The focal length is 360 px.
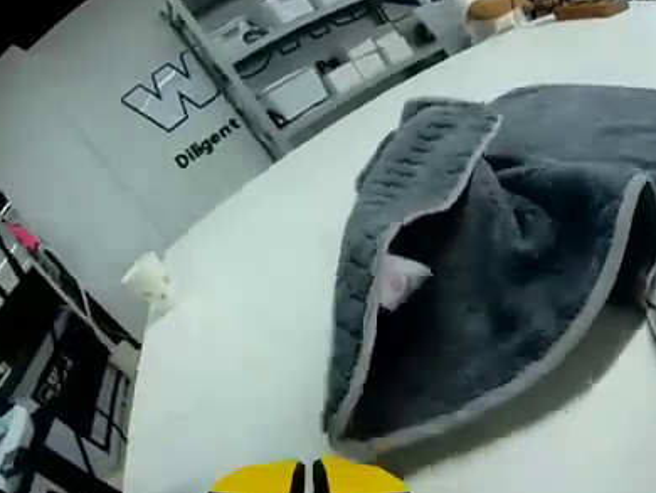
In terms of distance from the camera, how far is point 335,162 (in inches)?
25.64

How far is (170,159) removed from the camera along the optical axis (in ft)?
7.760

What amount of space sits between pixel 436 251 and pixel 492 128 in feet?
0.455

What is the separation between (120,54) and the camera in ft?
6.619

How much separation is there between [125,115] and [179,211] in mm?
851

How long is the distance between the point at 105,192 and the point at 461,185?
258.9cm

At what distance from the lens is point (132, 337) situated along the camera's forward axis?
2.406 metres

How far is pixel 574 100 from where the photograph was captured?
0.353 metres

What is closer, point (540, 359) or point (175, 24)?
point (540, 359)

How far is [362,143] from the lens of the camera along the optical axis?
0.662m

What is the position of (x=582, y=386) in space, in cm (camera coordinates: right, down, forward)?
(12.4, 6.0, 12.9)

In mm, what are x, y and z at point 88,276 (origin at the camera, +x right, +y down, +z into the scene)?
(-1743, 161, 2174)

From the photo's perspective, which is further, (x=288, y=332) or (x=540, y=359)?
(x=288, y=332)

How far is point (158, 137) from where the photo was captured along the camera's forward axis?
2.293 m

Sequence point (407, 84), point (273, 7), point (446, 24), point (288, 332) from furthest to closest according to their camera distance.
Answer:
point (273, 7)
point (446, 24)
point (407, 84)
point (288, 332)

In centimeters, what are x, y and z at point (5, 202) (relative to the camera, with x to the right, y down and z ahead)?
(-236.5, -45.6, 183.6)

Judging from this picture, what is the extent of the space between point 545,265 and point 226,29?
2.298 metres

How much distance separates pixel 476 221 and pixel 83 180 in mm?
2648

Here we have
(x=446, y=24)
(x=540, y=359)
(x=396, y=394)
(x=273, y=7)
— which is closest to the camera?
(x=540, y=359)

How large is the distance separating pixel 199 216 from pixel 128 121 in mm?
911

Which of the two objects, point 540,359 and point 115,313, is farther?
point 115,313

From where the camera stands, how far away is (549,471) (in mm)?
107

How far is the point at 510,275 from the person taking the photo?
0.598 ft
